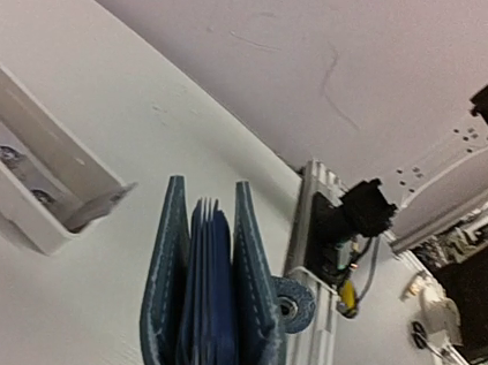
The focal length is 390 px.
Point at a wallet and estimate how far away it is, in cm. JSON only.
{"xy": [214, 346], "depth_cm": 6.2}
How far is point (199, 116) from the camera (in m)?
0.67
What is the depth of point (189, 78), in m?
0.72
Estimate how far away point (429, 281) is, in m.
0.93
